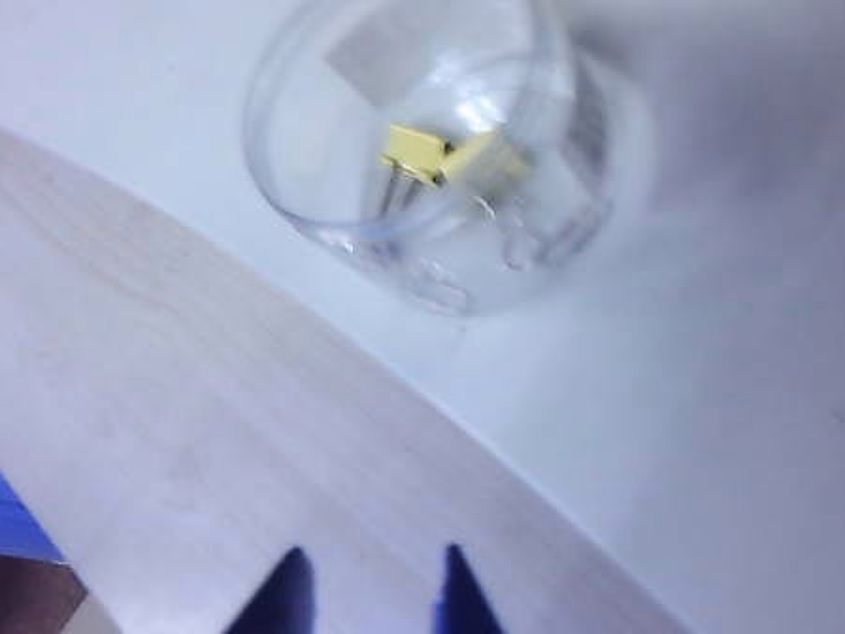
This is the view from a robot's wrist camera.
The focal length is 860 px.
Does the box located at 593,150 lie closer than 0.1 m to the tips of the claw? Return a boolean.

False

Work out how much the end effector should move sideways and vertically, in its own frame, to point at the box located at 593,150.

0.048 m to the right, 0.044 m down

